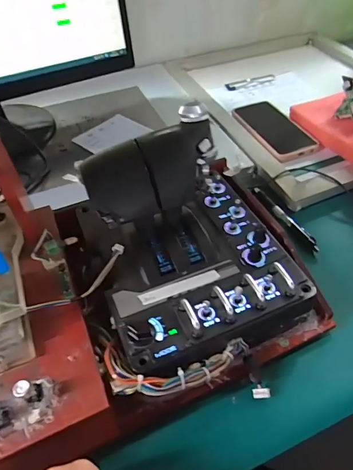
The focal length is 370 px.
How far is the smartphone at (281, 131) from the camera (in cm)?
64.2
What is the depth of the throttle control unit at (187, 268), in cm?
37.5
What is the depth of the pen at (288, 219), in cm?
50.4
